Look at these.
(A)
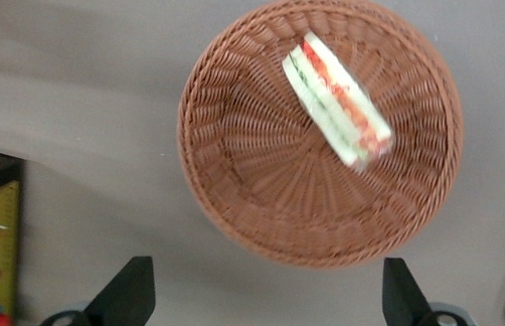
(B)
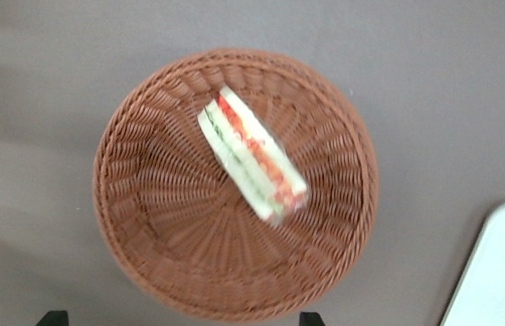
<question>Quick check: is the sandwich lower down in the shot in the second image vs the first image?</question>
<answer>Yes.</answer>
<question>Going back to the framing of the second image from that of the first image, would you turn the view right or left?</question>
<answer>Right.</answer>
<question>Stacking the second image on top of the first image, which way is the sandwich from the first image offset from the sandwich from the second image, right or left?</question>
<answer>Right.</answer>
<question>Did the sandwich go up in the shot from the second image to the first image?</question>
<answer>Yes.</answer>
